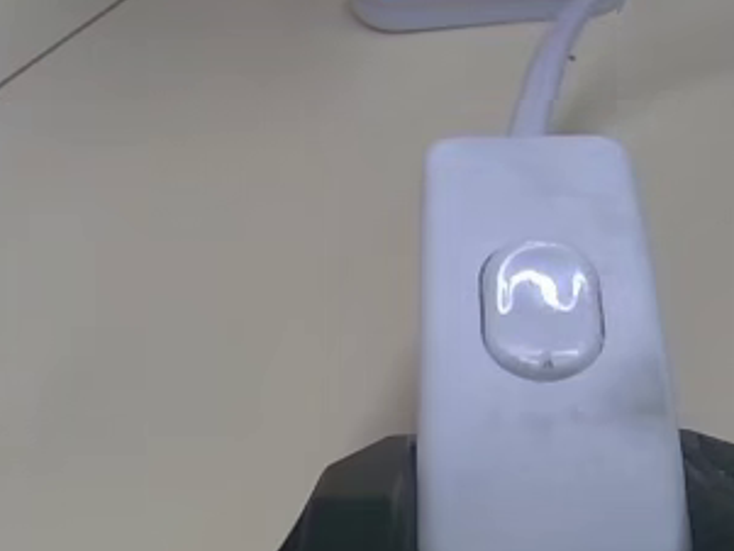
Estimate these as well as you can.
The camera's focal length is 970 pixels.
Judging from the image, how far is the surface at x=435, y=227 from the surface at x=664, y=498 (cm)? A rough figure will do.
about 4 centimetres
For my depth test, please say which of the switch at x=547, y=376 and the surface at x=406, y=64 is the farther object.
the surface at x=406, y=64
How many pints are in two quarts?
Four pints
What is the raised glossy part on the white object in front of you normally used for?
It is normally pressed to turn something on or off.
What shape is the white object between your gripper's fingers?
It is a long rectangular block with rounded corners.
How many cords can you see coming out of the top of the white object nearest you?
There is one cord coming out of the top.
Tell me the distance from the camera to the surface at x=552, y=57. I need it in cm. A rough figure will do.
about 14 centimetres
